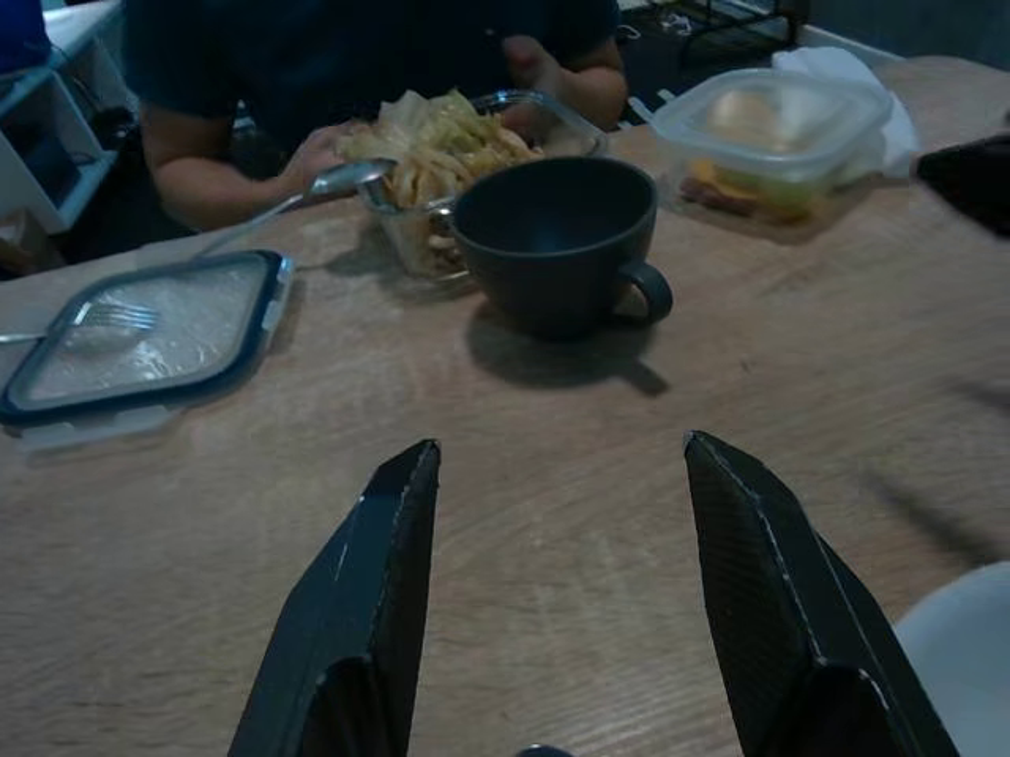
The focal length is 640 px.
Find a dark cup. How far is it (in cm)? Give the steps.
Pixel: (570, 276)
Endpoints: (468, 263), (651, 234)
Apparent size = √((651 − 468)² + (263 − 234)²) = 185 px
Physical size ≈ 8.1 cm
Depth = focal length × physical size ÷ apparent size = 640 × 8.1 ÷ 185 = 28.0 cm
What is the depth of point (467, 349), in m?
0.330
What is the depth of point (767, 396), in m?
0.275
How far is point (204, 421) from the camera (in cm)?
31.8
